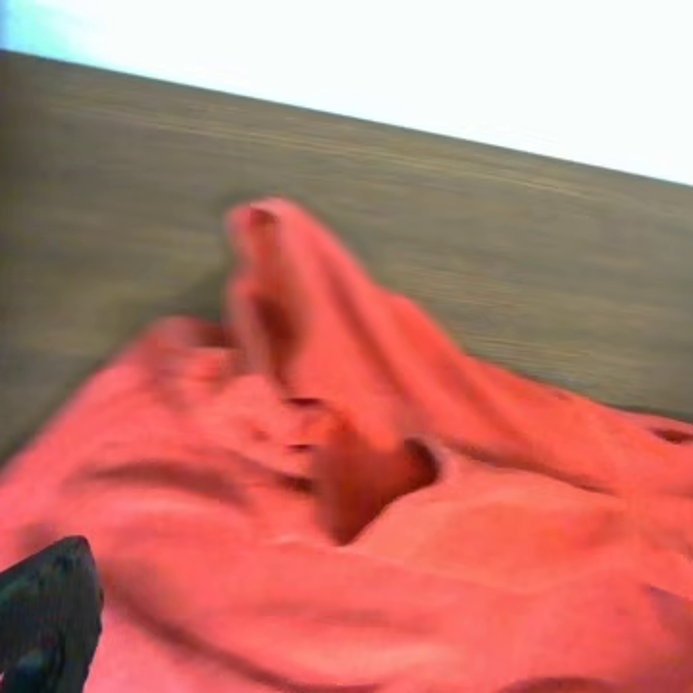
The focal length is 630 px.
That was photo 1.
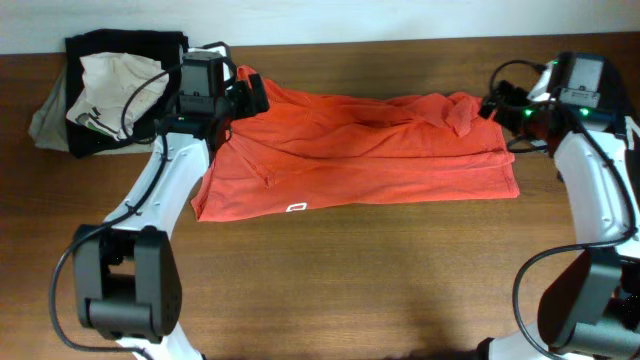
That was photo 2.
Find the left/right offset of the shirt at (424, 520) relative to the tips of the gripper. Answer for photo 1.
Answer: 0.3 inches right
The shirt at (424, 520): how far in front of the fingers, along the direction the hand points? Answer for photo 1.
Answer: 4.1 inches
